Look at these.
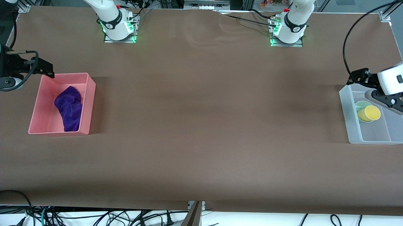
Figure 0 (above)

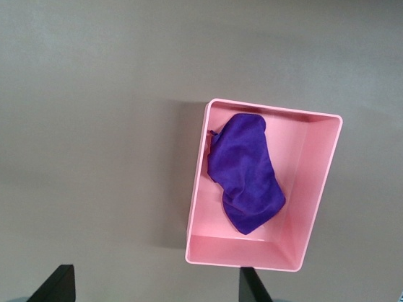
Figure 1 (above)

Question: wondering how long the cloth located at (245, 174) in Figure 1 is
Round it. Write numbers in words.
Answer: Twenty-five centimetres.

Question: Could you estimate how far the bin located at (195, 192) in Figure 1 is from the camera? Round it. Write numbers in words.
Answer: Fifty-three centimetres.

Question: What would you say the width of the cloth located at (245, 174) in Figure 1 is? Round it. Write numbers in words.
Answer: Thirteen centimetres.

